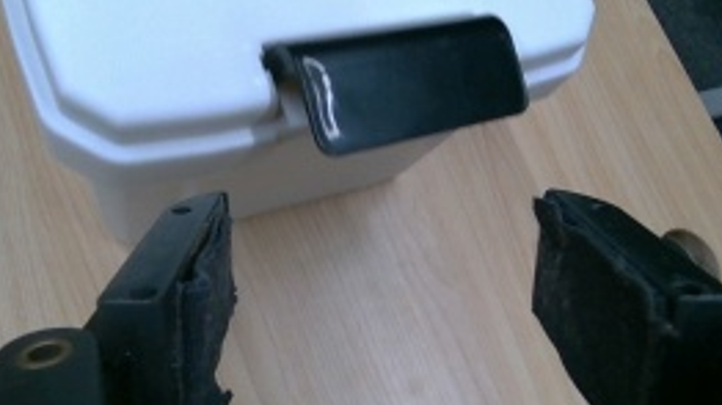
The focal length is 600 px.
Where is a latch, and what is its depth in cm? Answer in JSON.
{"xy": [398, 81], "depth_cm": 15.7}
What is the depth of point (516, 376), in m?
0.31
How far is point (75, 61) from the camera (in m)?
0.14
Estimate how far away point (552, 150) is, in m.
0.36
